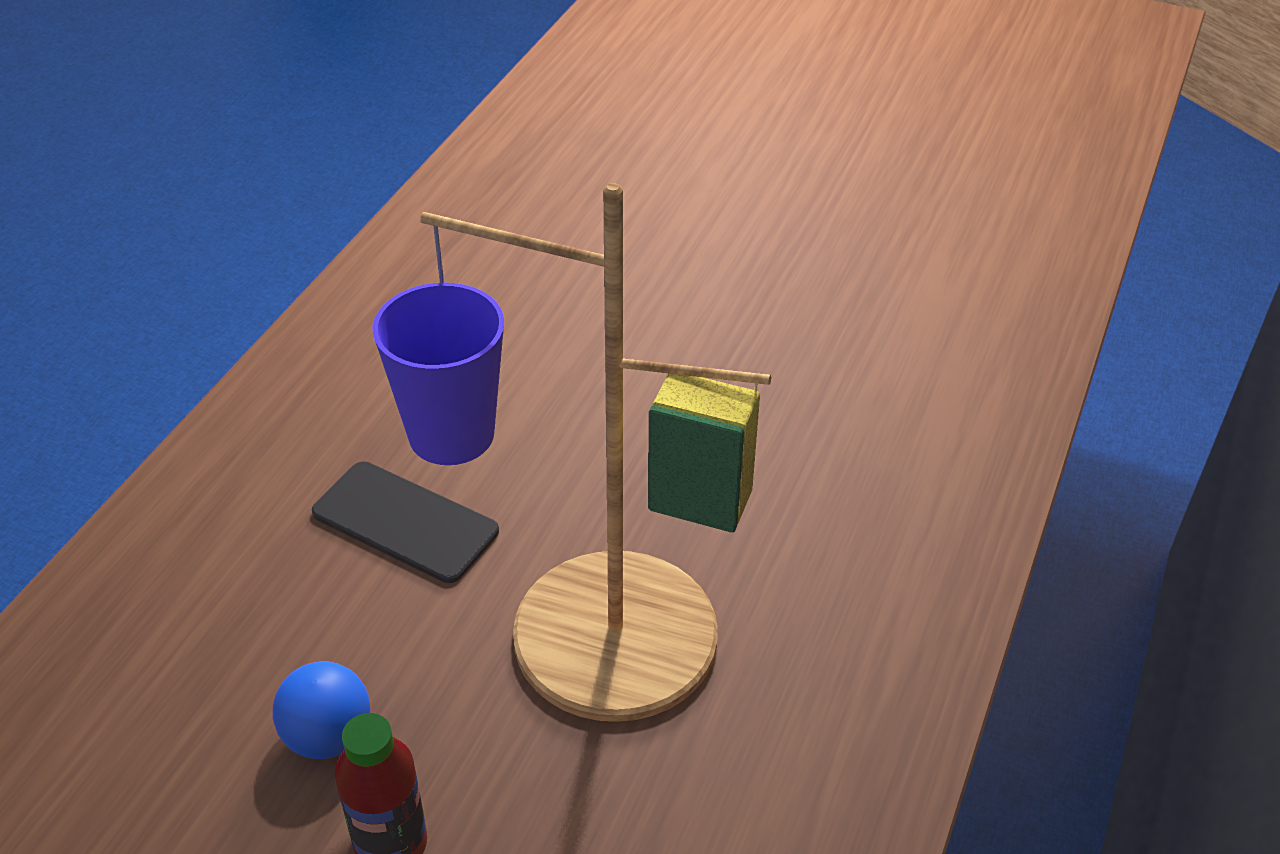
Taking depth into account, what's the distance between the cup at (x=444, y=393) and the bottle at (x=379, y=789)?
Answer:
25 centimeters
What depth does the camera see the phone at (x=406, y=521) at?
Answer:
117 centimeters
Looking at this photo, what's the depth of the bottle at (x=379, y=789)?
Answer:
90 centimeters
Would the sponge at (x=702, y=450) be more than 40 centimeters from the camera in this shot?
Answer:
Yes
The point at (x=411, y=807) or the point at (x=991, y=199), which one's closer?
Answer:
The point at (x=411, y=807)
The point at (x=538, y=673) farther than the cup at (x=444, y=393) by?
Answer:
19 centimeters
